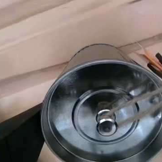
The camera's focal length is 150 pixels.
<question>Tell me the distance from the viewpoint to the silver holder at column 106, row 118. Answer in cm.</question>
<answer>7</answer>
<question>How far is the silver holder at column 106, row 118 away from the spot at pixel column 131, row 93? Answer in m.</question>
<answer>0.02</answer>
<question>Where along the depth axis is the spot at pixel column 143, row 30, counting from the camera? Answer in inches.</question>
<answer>6</answer>
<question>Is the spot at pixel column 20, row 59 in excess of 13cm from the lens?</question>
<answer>Yep.</answer>
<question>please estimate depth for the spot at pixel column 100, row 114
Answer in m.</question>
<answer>0.08</answer>
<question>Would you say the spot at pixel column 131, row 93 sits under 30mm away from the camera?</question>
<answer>Nope.</answer>
